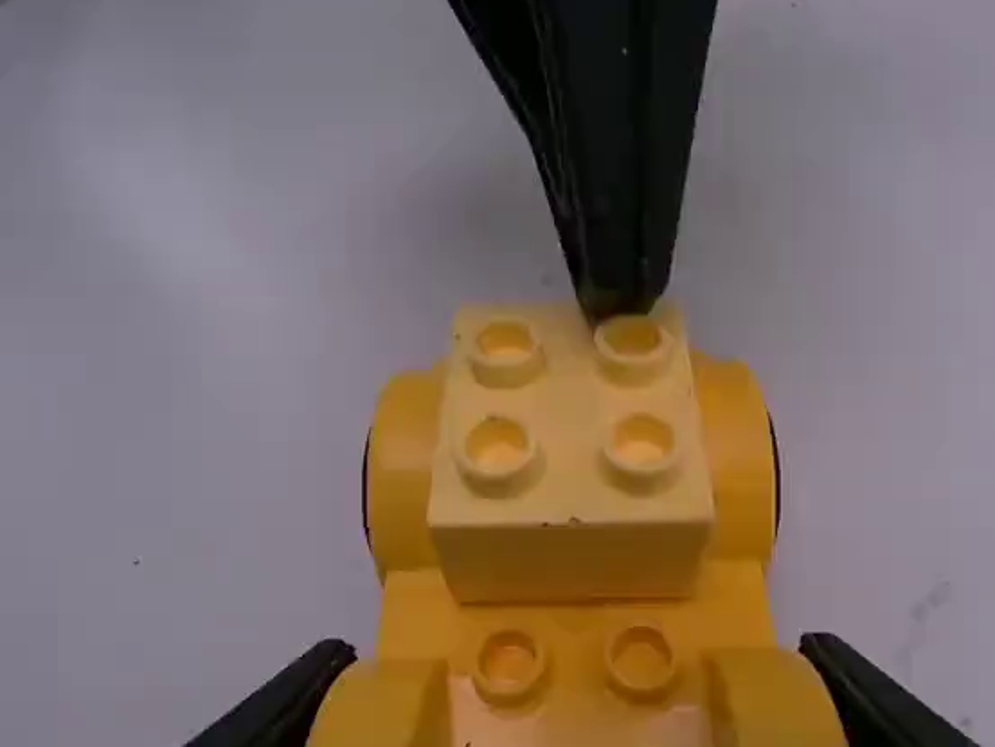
For the TCP to aim directly at the pale block at [571, 504], the required in-plane correction is 0.1 cm to the left and 2.9 cm up.
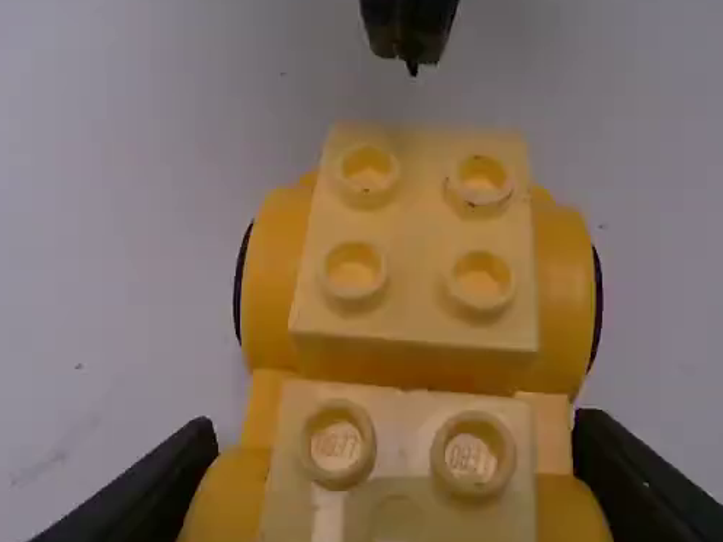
For the TCP to aim directly at the yellow taxi at [418, 295], the required in-plane correction is 0.3 cm to the right and 3.3 cm up.
